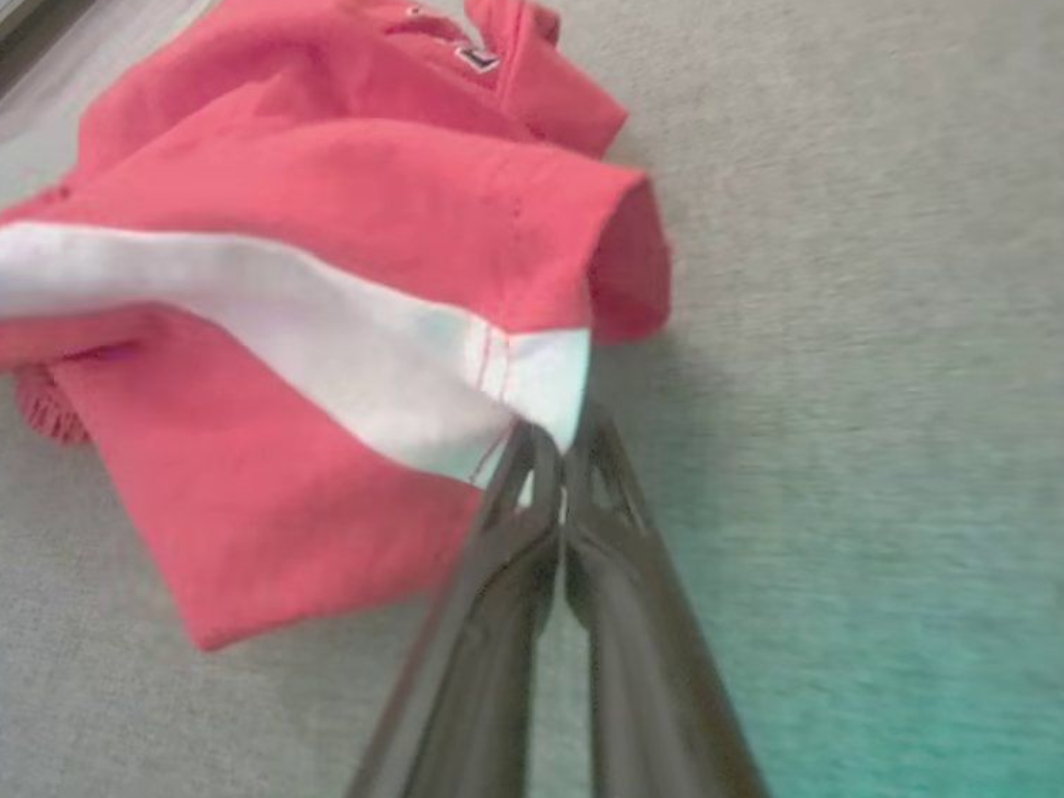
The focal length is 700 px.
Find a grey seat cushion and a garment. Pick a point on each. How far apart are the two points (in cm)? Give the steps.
Grey seat cushion: pixel (949, 401), depth ~ 12.2 cm
Garment: pixel (323, 266), depth ~ 10.9 cm
Difference in the image plane ~ 10.7 cm
Depth difference = 12.2 - 10.9 = 1.3 cm
Distance = sqrt(difference in the image plane**2 + depth difference**2) = sqrt(10.7**2 + 1.3**2) = 10.8 cm
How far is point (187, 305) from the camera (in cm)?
12.4
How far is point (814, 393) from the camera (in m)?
0.132
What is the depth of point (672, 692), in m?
0.061
